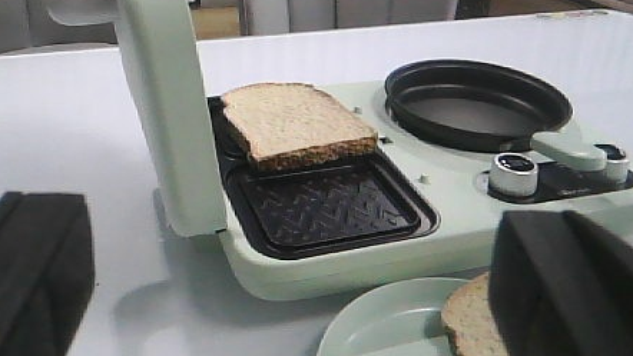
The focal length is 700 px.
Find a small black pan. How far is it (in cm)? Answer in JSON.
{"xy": [460, 105], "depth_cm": 66.9}
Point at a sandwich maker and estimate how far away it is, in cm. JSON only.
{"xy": [413, 209], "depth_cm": 48.7}
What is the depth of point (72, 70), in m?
0.845
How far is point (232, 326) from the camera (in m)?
0.460
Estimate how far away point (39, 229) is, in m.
0.096
